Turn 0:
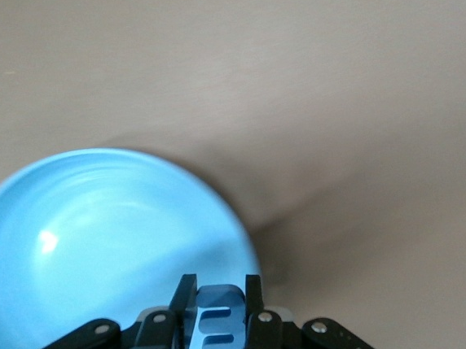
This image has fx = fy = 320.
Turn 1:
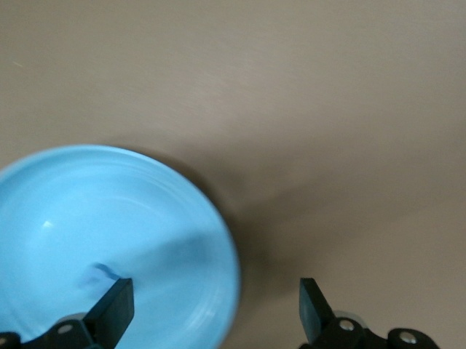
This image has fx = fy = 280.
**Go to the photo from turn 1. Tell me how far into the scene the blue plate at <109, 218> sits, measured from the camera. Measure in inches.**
~8.3 inches

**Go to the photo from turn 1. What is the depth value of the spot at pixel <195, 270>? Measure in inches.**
~8.6 inches

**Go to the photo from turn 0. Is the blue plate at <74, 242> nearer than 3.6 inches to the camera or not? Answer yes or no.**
no

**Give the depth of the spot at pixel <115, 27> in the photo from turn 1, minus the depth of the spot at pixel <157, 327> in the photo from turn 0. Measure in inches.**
3.3 inches

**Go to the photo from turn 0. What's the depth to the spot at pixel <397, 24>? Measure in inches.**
~8.0 inches

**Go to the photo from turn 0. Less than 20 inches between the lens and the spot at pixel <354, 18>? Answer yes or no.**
yes

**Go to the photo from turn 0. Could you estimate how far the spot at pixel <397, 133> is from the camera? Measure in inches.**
~8.4 inches

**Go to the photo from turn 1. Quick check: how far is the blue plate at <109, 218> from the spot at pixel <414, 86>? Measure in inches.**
~9.9 inches

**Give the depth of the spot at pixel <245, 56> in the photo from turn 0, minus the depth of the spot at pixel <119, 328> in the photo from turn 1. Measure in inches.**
3.1 inches

